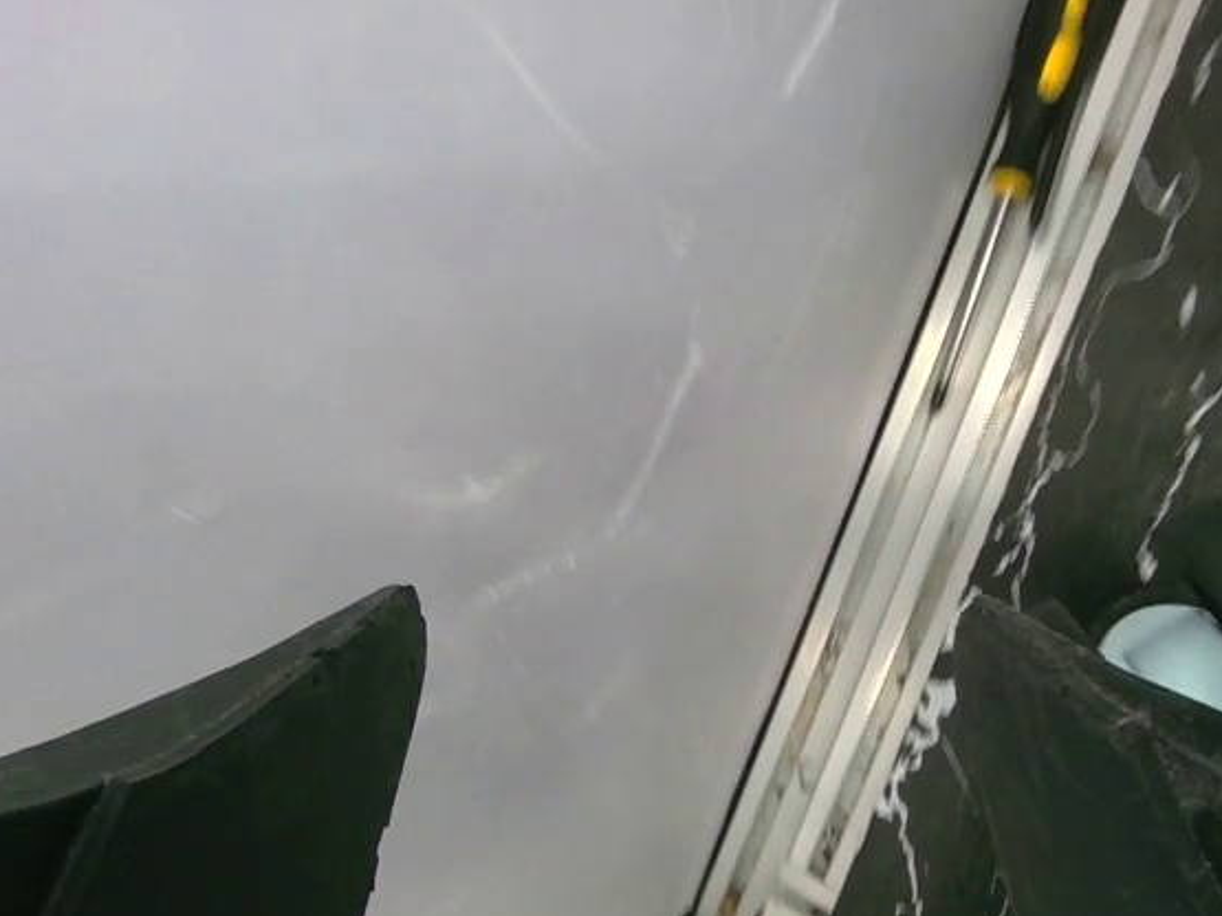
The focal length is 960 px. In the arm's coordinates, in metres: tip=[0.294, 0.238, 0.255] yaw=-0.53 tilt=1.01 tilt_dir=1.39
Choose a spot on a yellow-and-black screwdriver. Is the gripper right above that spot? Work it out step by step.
Yellow-and-black screwdriver: pixel (1044, 60)
Spot straight below the gripper: (997, 568)
Gap right in the image ≈ 0.018 m
Gap up in the image ≈ 0.209 m
Image right, in the arm's axes = (cos(yaw), sin(yaw)) = (cos(-0.53), sin(-0.53)) = (0.863, -0.506)
Image up, in the arm's axes = (-sin(yaw), cos(yaw)) = (0.506, 0.863)
Move = gap right × image right + gap up × image up = 0.018 × (0.863, -0.506) + 0.209 × (0.506, 0.863) = (0.121, 0.171) m
Target = tip + move = (0.294, 0.238) + (0.121, 0.171) = (0.415, 0.409) m
Length of the move = √(0.121² + 0.171²) = 0.209 m
Lined up (within 0.02 m)? 0.209 ≥ 0.02, so no
